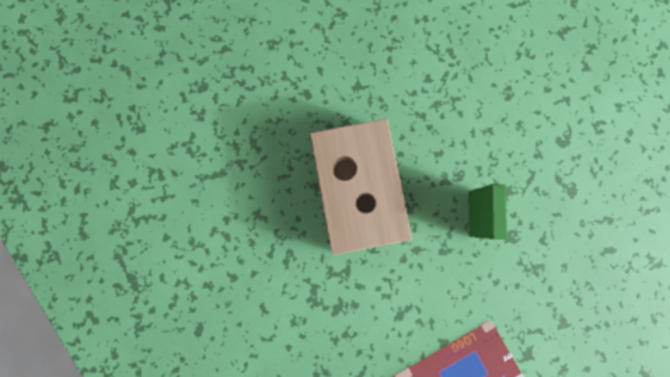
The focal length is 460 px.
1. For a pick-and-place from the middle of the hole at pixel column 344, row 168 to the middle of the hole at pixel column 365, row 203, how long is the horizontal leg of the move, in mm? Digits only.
23
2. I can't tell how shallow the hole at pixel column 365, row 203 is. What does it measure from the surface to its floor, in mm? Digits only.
18
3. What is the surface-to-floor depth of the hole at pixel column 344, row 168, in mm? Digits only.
14
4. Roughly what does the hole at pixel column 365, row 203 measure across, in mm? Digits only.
12
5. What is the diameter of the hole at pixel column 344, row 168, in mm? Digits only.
14
